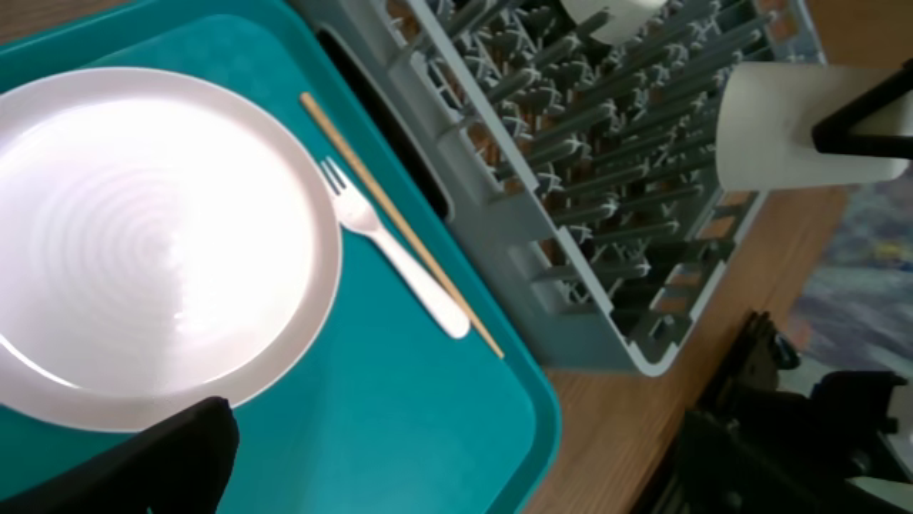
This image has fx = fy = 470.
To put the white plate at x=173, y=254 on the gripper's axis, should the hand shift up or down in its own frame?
It's down.
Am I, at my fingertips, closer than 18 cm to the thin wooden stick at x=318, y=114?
no
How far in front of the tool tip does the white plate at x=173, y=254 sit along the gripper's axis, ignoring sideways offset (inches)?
6.2 in along the approach axis.
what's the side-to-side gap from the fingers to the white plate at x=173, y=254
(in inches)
Estimate: 6.1 in left.
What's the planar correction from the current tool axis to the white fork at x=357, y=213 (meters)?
The gripper should go 0.066 m left and 0.037 m down.
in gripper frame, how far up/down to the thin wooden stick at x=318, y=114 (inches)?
The gripper should go 0.9 in up.
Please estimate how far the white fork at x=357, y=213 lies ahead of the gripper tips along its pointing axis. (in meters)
0.219 m more.
